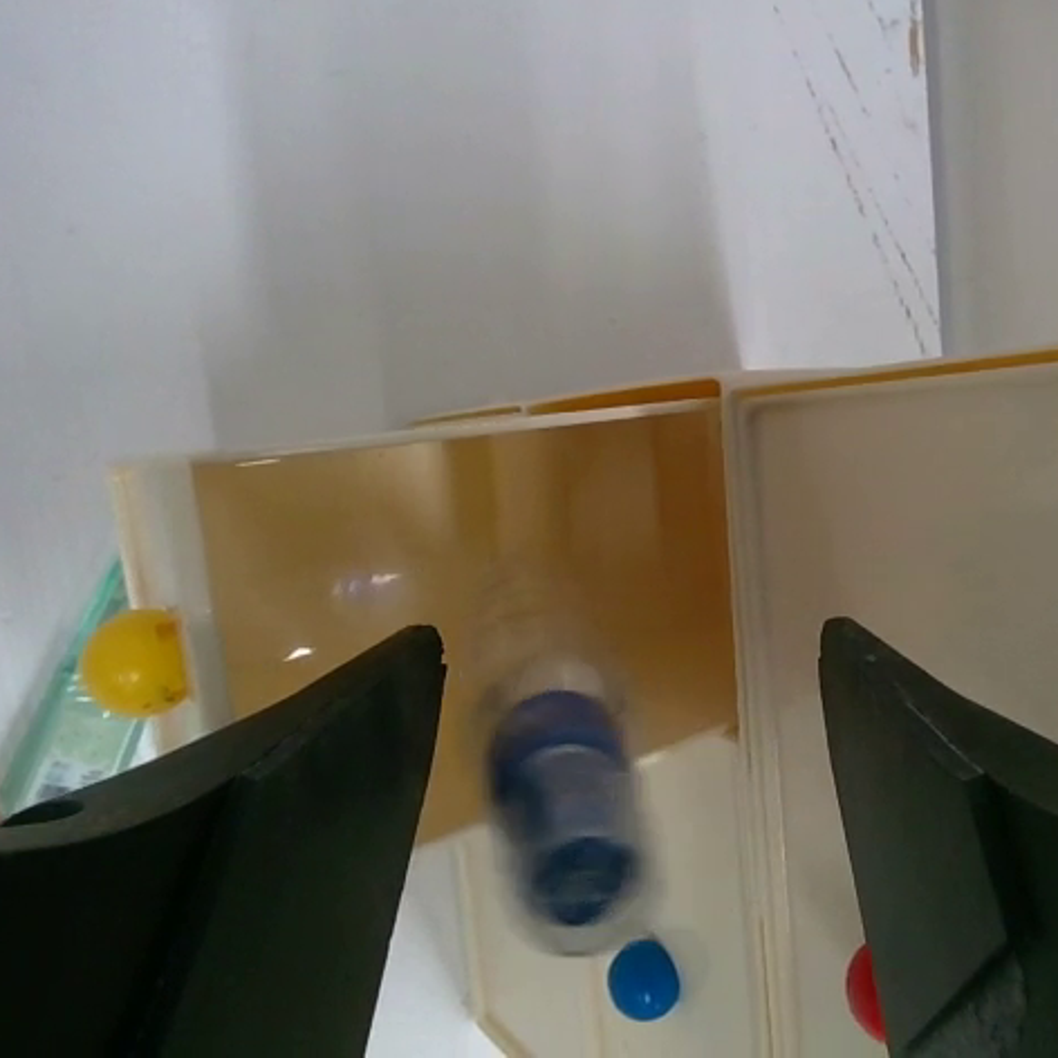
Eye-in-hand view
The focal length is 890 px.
How far is the blue knob at pixel (644, 985) from where the picture was taken? Say it as you would aloud.
Twenty-two centimetres
0.7 centimetres of clearance, enough for the blue knob at pixel (644, 985)?
Nope
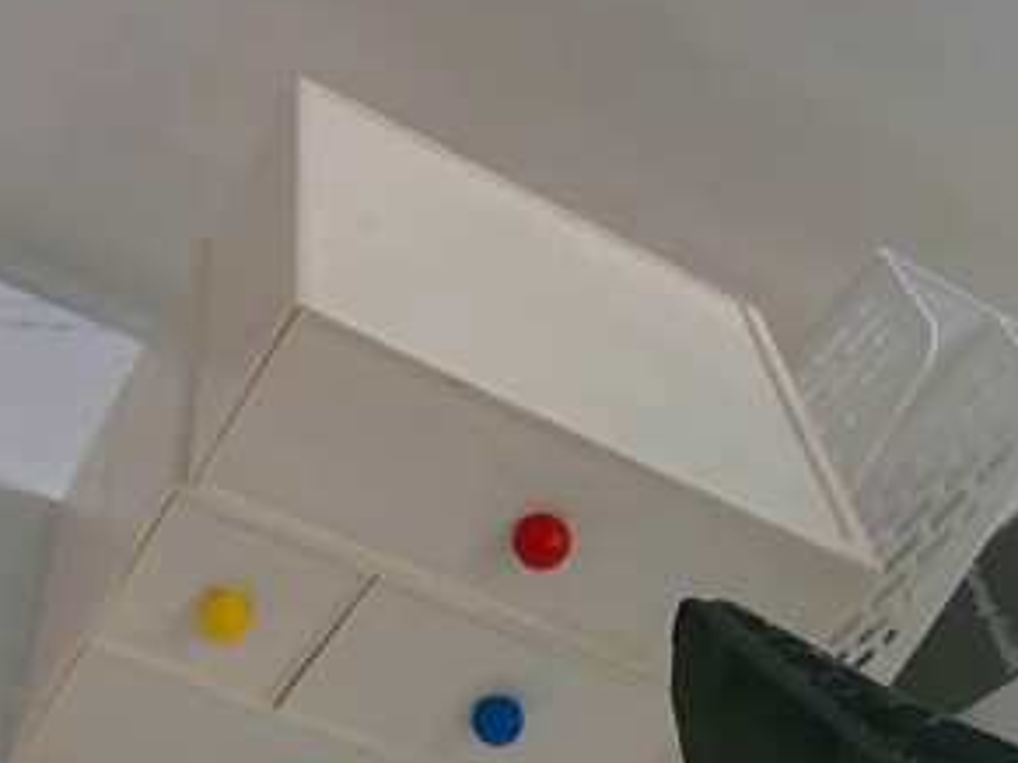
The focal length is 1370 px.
How far is the red knob at pixel (536, 540) from where the picture was taken? Say it as you would aloud.
Forty-five centimetres
10 centimetres of clearance, enough for the drawer box at pixel (236, 603)?
Yep
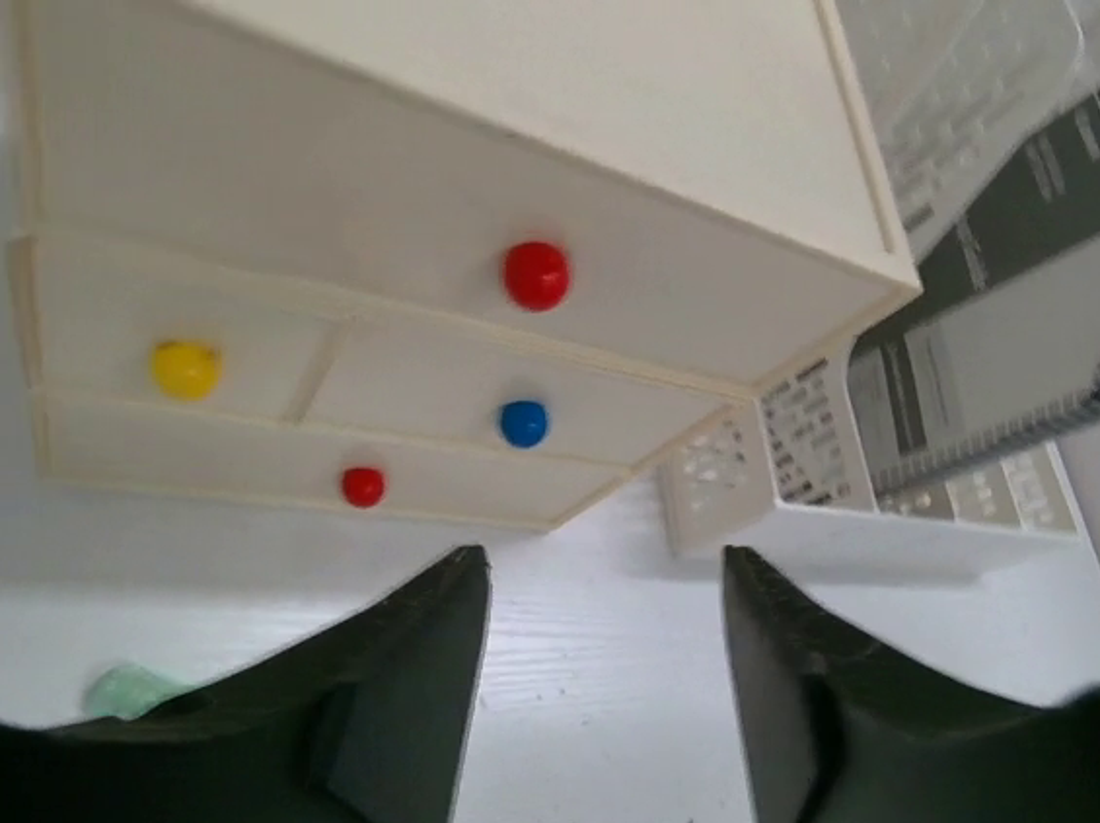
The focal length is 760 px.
How far is the red knob at pixel (538, 267) from where the picture was taken? Say it as you would aloud.
Twenty centimetres
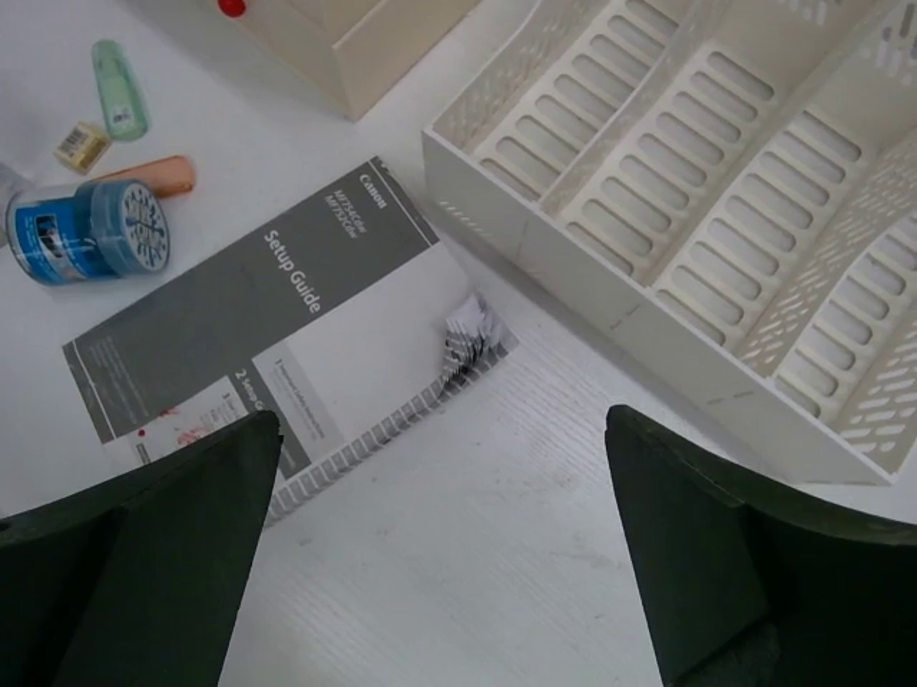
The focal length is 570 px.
How far is the blue cylinder at pixel (93, 229) from where the picture was taken? Say it as you would aloud.
Thirty-five centimetres
